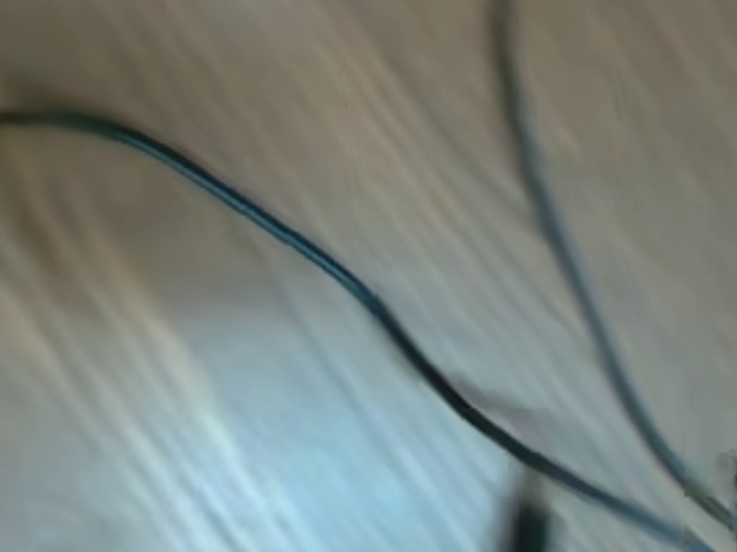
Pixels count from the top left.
Roughly how far is the point at (34,429) from the point at (100,525) in the actual scene, in cm?
=> Close to 3.5 cm.
Give me the range from the camera to the point at (641,133). (in cm)
=> Its depth is about 31.1 cm.
Estimate the distance between the camera and the point at (462,53). (in cm)
=> That's 29.3 cm.
How far back from the lens is the point at (100,525), in cm?
=> The camera is 27.1 cm from the point at (100,525).
Could you estimate how far the point at (340,349) is from the camera, in cm?
=> It's 28.7 cm away.
